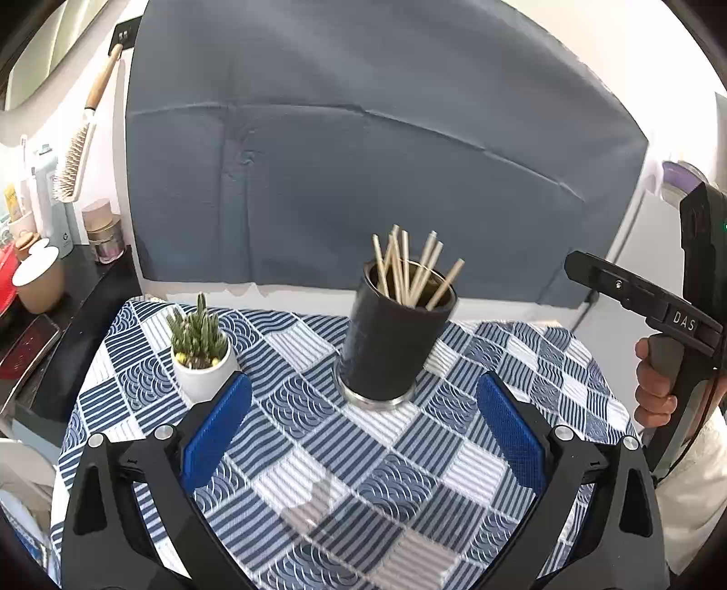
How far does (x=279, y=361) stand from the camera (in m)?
0.358

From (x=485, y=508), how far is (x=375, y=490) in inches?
5.54

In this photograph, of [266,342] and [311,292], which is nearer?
[266,342]

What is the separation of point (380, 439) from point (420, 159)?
0.397 meters

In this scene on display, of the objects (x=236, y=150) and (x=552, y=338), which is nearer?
(x=236, y=150)

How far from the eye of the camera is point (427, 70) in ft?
0.986

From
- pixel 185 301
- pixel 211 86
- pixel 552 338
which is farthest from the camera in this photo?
pixel 552 338

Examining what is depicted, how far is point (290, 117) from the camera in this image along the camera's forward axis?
0.319 metres

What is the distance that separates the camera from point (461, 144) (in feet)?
1.244

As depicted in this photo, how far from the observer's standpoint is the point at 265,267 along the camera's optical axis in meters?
0.462

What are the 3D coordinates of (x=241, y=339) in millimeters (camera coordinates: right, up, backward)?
(-175, -63, -375)

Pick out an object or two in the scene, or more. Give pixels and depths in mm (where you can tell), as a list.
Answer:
- grey cloth (364,159): 376 mm
- hairbrush (80,150)
- black cylindrical holder (391,345): 280 mm
- blue-and-white patterned tablecloth (318,463): 262 mm
- white pot (200,354): 252 mm

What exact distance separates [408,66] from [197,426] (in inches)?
17.61

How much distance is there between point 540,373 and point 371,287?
16.28 inches

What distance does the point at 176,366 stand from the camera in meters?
0.234

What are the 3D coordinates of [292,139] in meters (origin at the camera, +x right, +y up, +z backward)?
(-0.099, 0.220, -0.339)

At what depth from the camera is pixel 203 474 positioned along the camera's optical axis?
0.205 ft

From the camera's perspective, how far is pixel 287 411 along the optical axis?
0.999 feet
